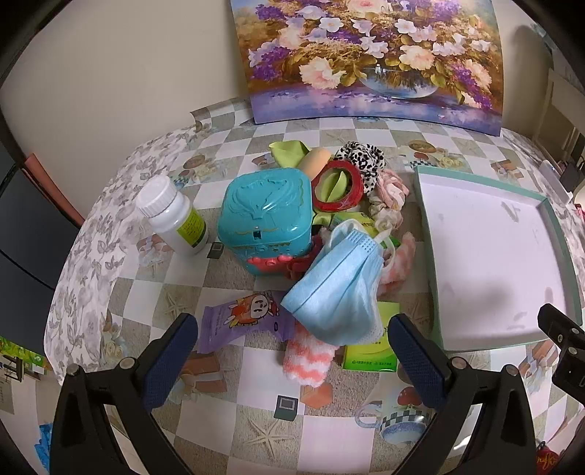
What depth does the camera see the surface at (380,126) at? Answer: About 0.358 meters from the camera.
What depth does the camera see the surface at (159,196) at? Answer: About 0.200 meters from the camera.
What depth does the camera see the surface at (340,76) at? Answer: About 0.332 meters from the camera.
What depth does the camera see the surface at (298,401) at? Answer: About 0.174 meters from the camera.
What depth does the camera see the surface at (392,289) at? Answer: About 0.208 meters from the camera.
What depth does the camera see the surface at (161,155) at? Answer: About 0.470 meters from the camera.
